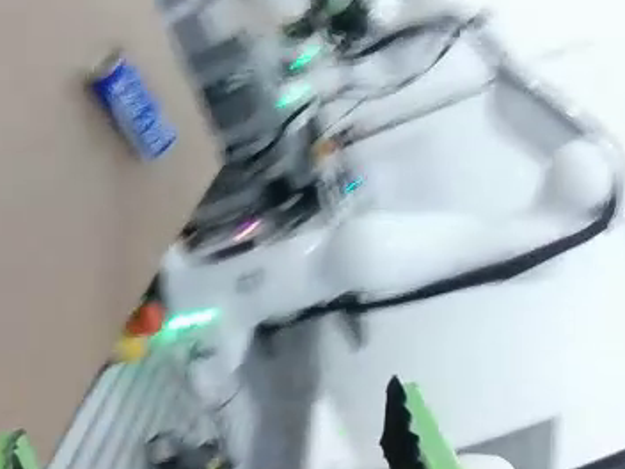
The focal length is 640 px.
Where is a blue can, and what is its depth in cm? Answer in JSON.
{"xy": [121, 89], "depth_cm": 72.0}
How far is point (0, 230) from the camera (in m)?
0.503
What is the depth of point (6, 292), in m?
0.487
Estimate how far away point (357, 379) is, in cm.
424.0
